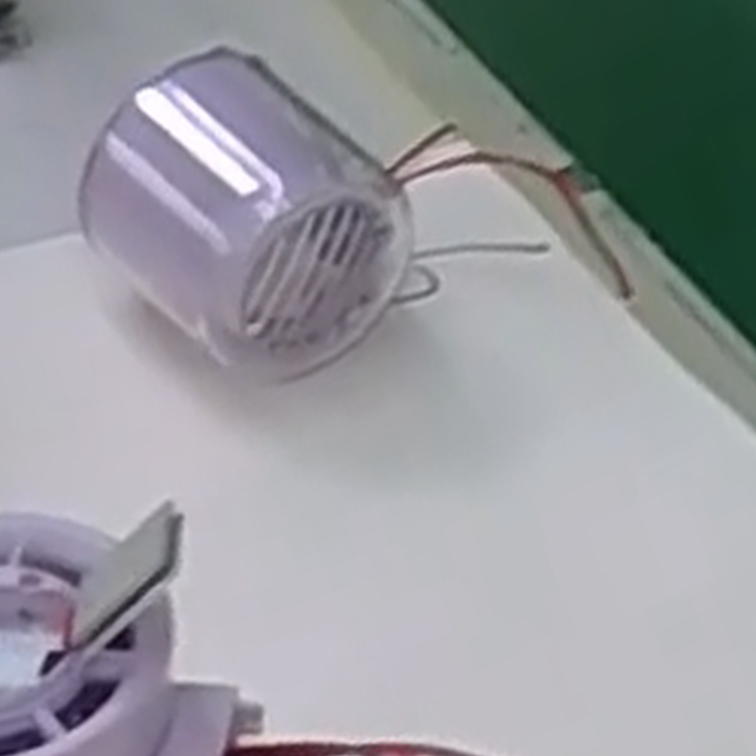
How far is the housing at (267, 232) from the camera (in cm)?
43.4
